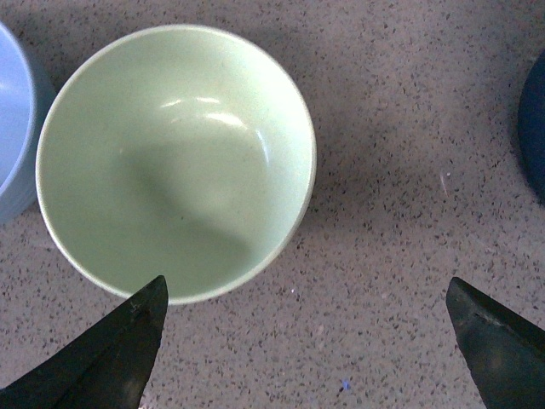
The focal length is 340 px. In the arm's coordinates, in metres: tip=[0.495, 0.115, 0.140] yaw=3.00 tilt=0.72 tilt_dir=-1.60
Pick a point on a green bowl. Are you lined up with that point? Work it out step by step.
Green bowl: pixel (176, 162)
Spot straight below the gripper: (301, 279)
Gap right in the image ≈ -0.079 m
Gap up in the image ≈ 0.071 m
Image right, in the arm's axes = (cos(yaw), sin(yaw)) = (cos(3.00), sin(3.00)) = (-0.990, 0.141)
Image up, in the arm's axes = (-sin(yaw), cos(yaw)) = (-0.141, -0.990)
Move = gap right × image right + gap up × image up = -0.079 × (-0.990, 0.141) + 0.071 × (-0.141, -0.990) = (0.068, -0.081) m
Goal = tip + move = (0.495, 0.115) + (0.068, -0.081) = (0.563, 0.034) m
Distance to move = √(0.068² + (-0.081)²) = 0.106 m
Lined up (within 0.02 m)? 0.106 ≥ 0.02, so no
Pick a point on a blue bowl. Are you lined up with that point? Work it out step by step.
Blue bowl: pixel (31, 85)
Spot straight below the gripper: (301, 279)
Gap right in the image ≈ -0.129 m
Gap up in the image ≈ 0.090 m
Image right, in the arm's axes = (cos(yaw), sin(yaw)) = (cos(3.00), sin(3.00)) = (-0.990, 0.141)
Image up, in the arm's axes = (-sin(yaw), cos(yaw)) = (-0.141, -0.990)
Move = gap right × image right + gap up × image up = -0.129 × (-0.990, 0.141) + 0.090 × (-0.141, -0.990) = (0.115, -0.107) m
Goal = tip + move = (0.495, 0.115) + (0.115, -0.107) = (0.610, 0.008) m
Distance to move = √(0.115² + (-0.107)²) = 0.157 m
Lined up (within 0.02 m)? 0.157 ≥ 0.02, so no
